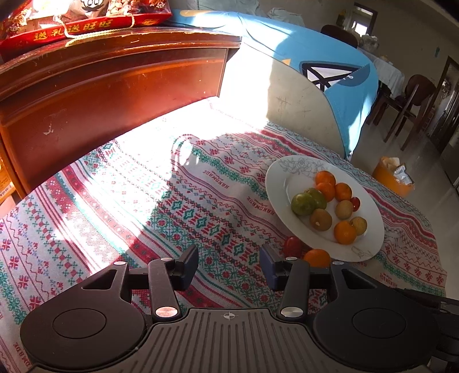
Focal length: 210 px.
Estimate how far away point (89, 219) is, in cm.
19.5
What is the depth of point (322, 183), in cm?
28.4
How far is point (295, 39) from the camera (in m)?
0.314
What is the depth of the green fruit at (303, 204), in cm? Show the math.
True size: about 2.7 cm
Edges: (303, 192), (303, 215)
Apparent size = 215 - 192 = 23 px
Distance = focal length * true size / apparent size = 210 * 2.7 / 23 = 24.7 cm
